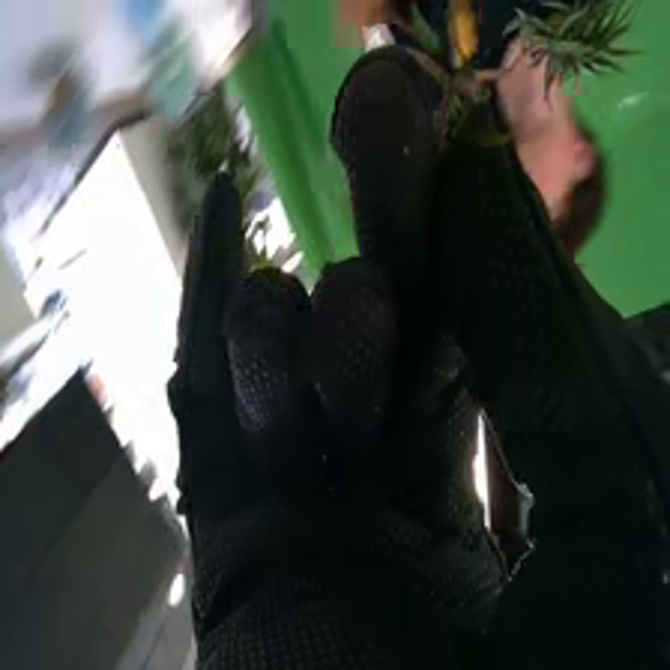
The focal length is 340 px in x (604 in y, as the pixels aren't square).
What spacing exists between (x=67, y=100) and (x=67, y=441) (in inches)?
27.37

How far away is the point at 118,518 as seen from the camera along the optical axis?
0.794m

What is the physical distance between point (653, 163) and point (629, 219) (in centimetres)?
11.0

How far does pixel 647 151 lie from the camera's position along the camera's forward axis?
1042mm

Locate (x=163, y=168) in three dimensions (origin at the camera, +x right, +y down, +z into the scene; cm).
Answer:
(-128.2, -67.4, 245.9)

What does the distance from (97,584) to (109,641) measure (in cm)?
7.5

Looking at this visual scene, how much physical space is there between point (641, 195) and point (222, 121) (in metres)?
2.244

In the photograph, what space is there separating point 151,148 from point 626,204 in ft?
8.749

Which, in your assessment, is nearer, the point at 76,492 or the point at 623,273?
the point at 76,492

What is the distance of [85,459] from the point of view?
76.3cm

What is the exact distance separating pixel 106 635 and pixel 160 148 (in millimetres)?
2189

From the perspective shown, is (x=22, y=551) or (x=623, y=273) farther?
(x=623, y=273)

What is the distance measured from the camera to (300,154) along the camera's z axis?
1.392 meters

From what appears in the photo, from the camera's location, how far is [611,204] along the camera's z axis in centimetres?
110.9

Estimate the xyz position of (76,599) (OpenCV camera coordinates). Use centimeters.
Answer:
(-55.2, 31.7, 70.6)

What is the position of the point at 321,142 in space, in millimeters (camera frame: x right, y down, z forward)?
(-68, -433, 1366)

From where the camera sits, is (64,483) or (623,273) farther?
(623,273)

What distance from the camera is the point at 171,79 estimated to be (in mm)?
280

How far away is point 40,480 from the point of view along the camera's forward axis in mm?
692

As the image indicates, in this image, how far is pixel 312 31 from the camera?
1.248 metres

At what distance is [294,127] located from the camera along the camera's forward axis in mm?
1365
